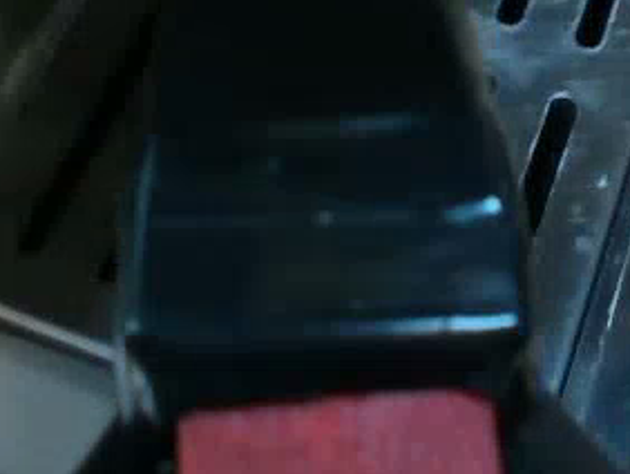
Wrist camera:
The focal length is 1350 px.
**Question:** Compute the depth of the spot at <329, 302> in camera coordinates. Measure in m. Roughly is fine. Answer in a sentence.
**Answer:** The estimated depth of the spot at <329, 302> from the camera is 0.09 metres.

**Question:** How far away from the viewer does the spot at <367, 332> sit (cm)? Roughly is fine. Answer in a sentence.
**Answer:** The camera is separated from the spot at <367, 332> by 9 centimetres.

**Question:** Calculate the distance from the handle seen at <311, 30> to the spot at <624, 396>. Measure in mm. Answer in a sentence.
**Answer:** Measured point to point, the handle seen at <311, 30> and the spot at <624, 396> are 147 millimetres apart.

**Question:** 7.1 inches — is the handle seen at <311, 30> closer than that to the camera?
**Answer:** Yep.

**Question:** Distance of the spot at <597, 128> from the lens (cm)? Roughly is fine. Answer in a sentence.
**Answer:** The spot at <597, 128> sits 25 centimetres from the camera.

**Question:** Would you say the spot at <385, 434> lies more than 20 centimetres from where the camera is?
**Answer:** Nope.

